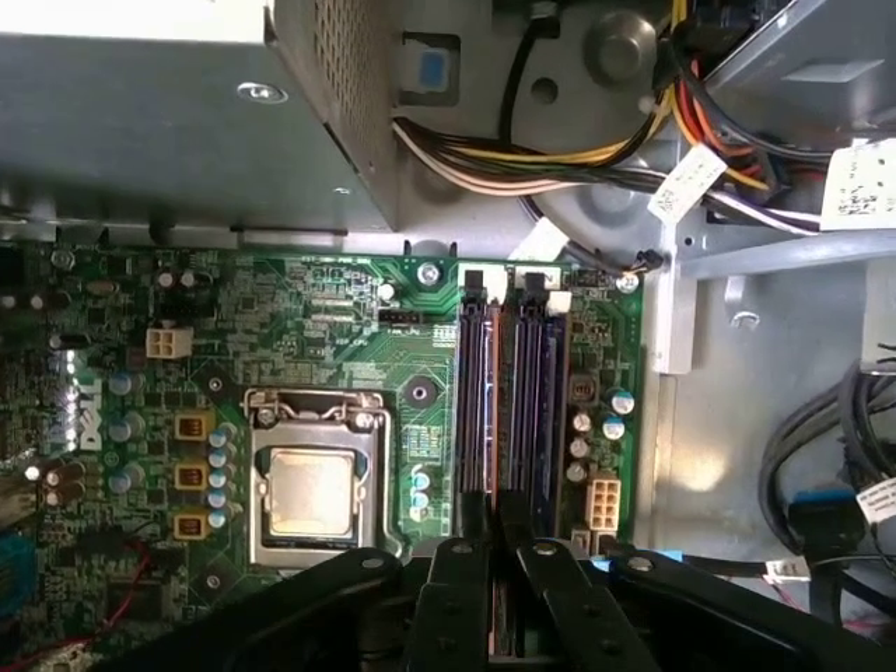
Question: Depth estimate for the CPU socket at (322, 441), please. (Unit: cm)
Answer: It's 20.0 cm away.

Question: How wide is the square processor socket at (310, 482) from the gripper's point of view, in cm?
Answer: Best guess: 3.1 cm.

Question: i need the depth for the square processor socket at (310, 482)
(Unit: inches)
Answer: Close to 7.9 in.

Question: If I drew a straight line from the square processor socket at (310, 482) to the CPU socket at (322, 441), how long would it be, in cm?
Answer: About 1.6 cm, straight-line.

